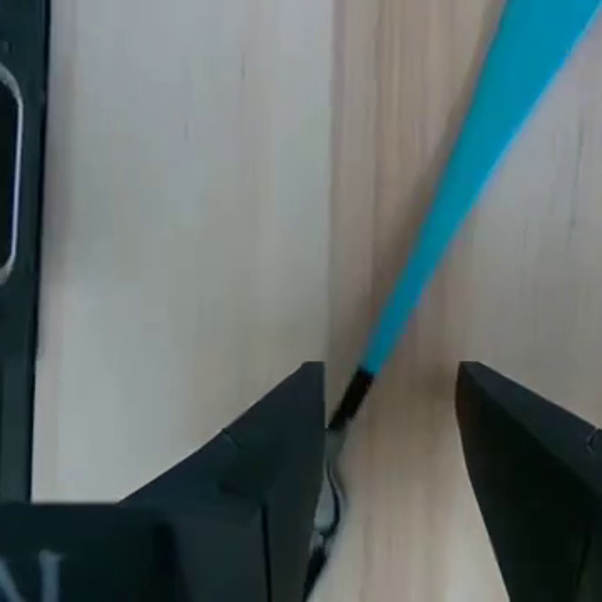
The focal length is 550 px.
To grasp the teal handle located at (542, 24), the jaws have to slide right.
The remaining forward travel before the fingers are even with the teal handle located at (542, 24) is 2 centimetres.
